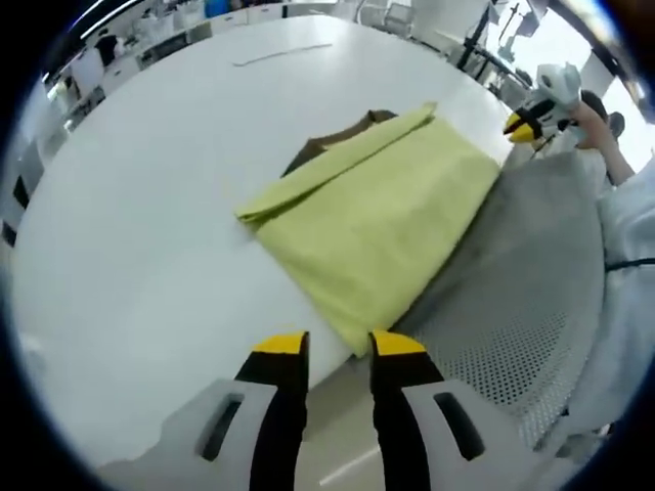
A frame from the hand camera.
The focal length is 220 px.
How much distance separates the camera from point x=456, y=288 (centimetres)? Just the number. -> 21.1
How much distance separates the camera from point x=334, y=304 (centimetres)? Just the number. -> 18.4
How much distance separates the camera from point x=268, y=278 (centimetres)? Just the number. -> 19.3
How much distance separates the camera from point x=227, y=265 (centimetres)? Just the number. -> 19.2
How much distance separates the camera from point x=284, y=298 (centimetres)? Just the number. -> 18.8
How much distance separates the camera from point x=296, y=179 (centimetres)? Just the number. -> 22.5
